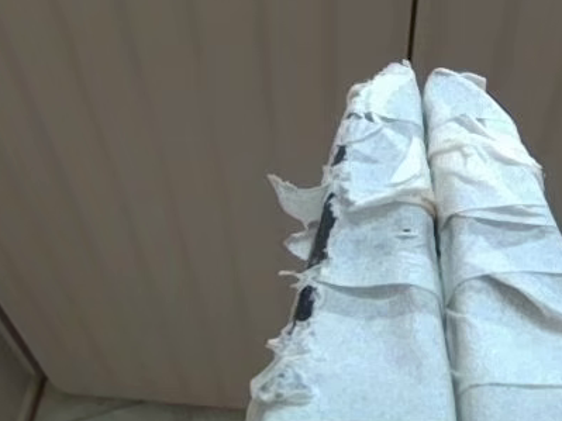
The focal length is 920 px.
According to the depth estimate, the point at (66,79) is 26.8 inches from the camera.
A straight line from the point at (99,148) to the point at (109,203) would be 3.5 inches long.
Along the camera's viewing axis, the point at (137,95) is 27.0 inches out.
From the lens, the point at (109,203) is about 32.7 inches away.
